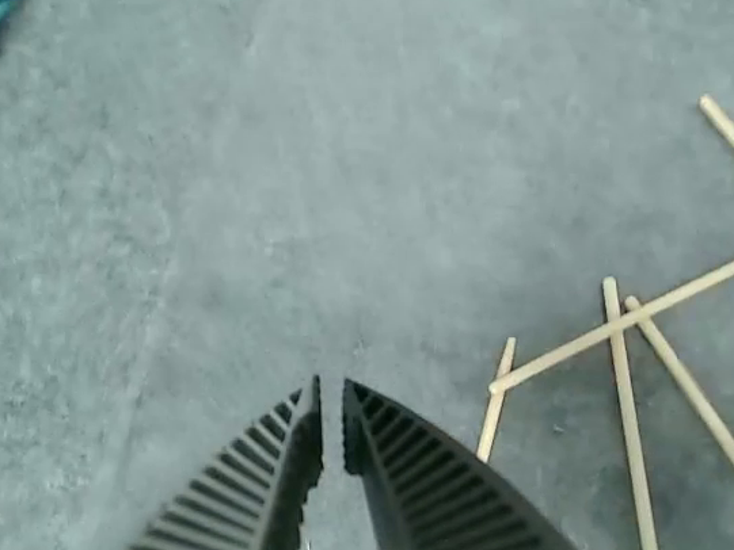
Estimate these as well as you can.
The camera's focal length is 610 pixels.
Find the real distance, not the image one, between point [636, 220] and point [167, 404]. Roughly is fine.
24 cm
Point [167, 404] and point [692, 14]: which of them is farther from the lens?
point [692, 14]
which of point [512, 445] and point [599, 29] does the camera see from farther away
point [599, 29]
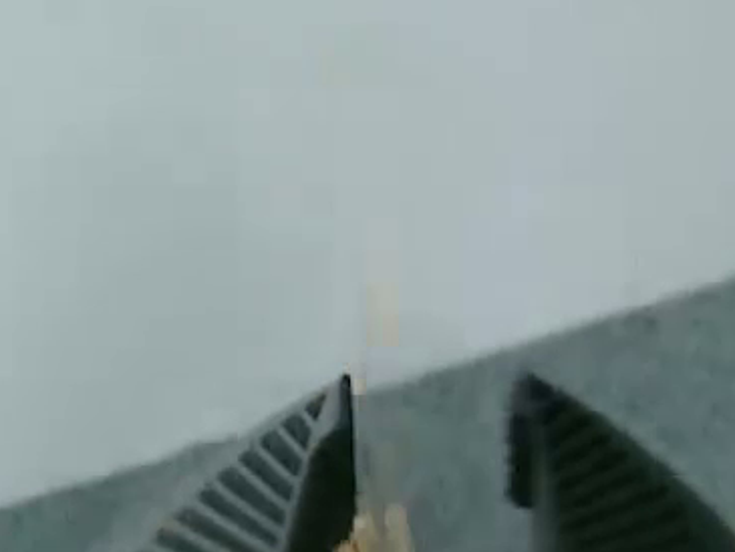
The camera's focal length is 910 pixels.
Find the real distance, not the image one, between point [385, 442] and point [115, 518]. Roughly is fine.
14 cm
Point [89, 359] and point [385, 442]: which of them is farther from the lens?
point [385, 442]
which of point [637, 232] and point [115, 518] does the camera see from farther away
point [637, 232]
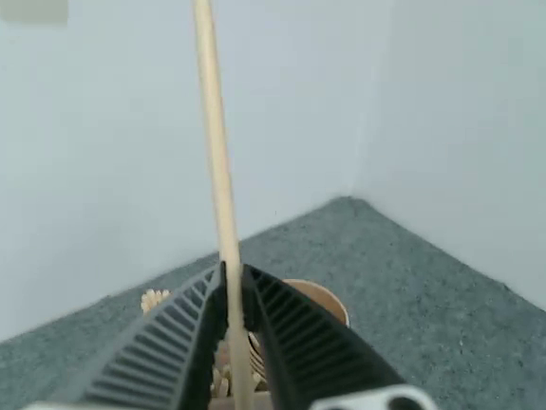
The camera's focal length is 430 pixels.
Find the real distance, not the image one, between point [444, 61] and point [444, 374]. Roughly is fine.
43 cm
